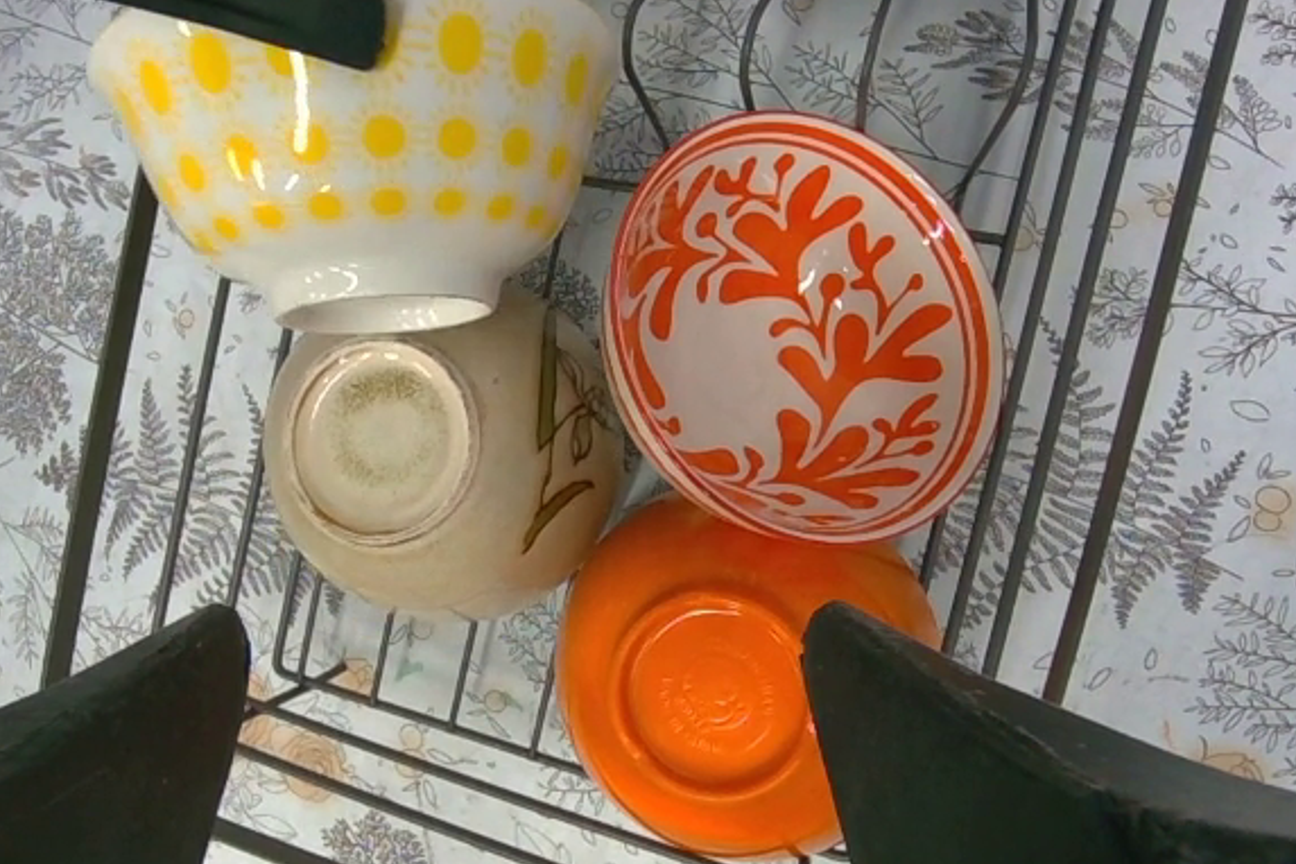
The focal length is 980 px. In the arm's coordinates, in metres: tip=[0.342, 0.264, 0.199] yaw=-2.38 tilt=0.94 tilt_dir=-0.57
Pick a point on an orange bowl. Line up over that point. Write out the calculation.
Orange bowl: pixel (697, 598)
Spot straight below the gripper: (668, 583)
Error right in the image ≈ 0.008 m
Error up in the image ≈ -0.003 m
Image right, in the arm's axes = (cos(yaw), sin(yaw)) = (cos(-2.38), sin(-2.38)) = (-0.724, -0.690)
Image up, in the arm's axes = (-sin(yaw), cos(yaw)) = (0.690, -0.724)
Move = error right × image right + error up × image up = 0.008 × (-0.724, -0.690) + (-0.003) × (0.690, -0.724) = (-0.008, -0.003) m
Goal = tip + move = (0.342, 0.264) + (-0.008, -0.003) = (0.334, 0.261) m
Distance to move = √((-0.008)² + (-0.003)²) = 0.009 m
Already lined up (within 0.02 m)? 0.009 < 0.02, so yes
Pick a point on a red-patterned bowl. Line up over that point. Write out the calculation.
Red-patterned bowl: pixel (804, 310)
Spot straight below the gripper: (668, 583)
Error right in the image ≈ 0.034 m
Error up in the image ≈ 0.081 m
Image right, in the arm's axes = (cos(yaw), sin(yaw)) = (cos(-2.38), sin(-2.38)) = (-0.724, -0.690)
Image up, in the arm's axes = (-sin(yaw), cos(yaw)) = (0.690, -0.724)
Move = error right × image right + error up × image up = 0.034 × (-0.724, -0.690) + 0.081 × (0.690, -0.724) = (0.031, -0.082) m
Goal = tip + move = (0.342, 0.264) + (0.031, -0.082) = (0.373, 0.182) m
Distance to move = √(0.031² + (-0.082)²) = 0.088 m
Already lined up (within 0.02 m)? 0.088 ≥ 0.02, so no
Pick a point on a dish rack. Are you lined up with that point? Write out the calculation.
Dish rack: pixel (1061, 14)
Spot straight below the gripper: (668, 583)
Error right in the image ≈ 0.111 m
Error up in the image ≈ 0.170 m
Image right, in the arm's axes = (cos(yaw), sin(yaw)) = (cos(-2.38), sin(-2.38)) = (-0.724, -0.690)
Image up, in the arm's axes = (-sin(yaw), cos(yaw)) = (0.690, -0.724)
Move = error right × image right + error up × image up = 0.111 × (-0.724, -0.690) + 0.170 × (0.690, -0.724) = (0.037, -0.200) m
Goal = tip + move = (0.342, 0.264) + (0.037, -0.200) = (0.379, 0.064) m
Distance to move = √(0.037² + (-0.200)²) = 0.203 m
Lined up (within 0.02 m)? 0.203 ≥ 0.02, so no
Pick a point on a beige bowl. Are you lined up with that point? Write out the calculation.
Beige bowl: pixel (444, 433)
Spot straight below the gripper: (668, 583)
Error right in the image ≈ -0.060 m
Error up in the image ≈ 0.042 m
Image right, in the arm's axes = (cos(yaw), sin(yaw)) = (cos(-2.38), sin(-2.38)) = (-0.724, -0.690)
Image up, in the arm's axes = (-sin(yaw), cos(yaw)) = (0.690, -0.724)
Move = error right × image right + error up × image up = -0.060 × (-0.724, -0.690) + 0.042 × (0.690, -0.724) = (0.072, 0.011) m
Goal = tip + move = (0.342, 0.264) + (0.072, 0.011) = (0.414, 0.275) m
Distance to move = √(0.072² + 0.011²) = 0.073 m
Lined up (within 0.02 m)? 0.073 ≥ 0.02, so no
